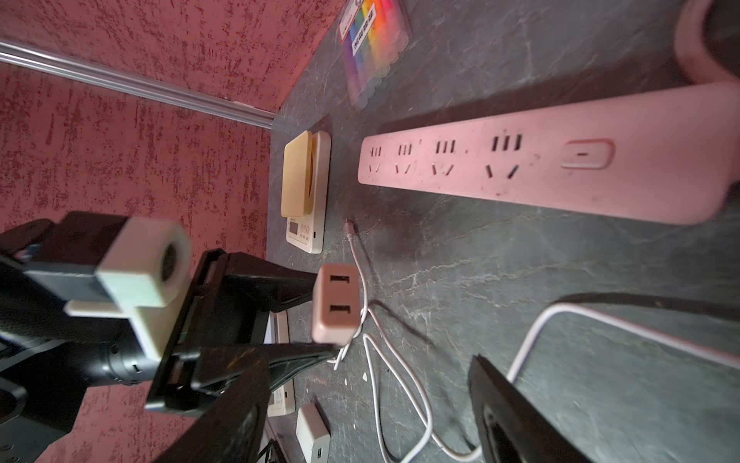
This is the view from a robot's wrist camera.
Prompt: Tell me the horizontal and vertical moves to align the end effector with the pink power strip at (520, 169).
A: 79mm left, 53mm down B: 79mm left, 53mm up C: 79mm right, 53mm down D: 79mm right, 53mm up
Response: D

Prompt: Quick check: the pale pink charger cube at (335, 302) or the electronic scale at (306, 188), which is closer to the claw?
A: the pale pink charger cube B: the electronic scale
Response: A

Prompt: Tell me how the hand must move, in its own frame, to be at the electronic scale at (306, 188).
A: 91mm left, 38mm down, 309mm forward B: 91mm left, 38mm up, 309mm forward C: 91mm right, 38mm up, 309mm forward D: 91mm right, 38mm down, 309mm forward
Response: A

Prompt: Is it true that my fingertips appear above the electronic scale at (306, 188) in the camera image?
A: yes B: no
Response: B

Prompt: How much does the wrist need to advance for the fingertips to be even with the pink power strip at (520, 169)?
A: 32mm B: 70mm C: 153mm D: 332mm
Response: B

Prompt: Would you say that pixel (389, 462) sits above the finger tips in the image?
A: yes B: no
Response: B

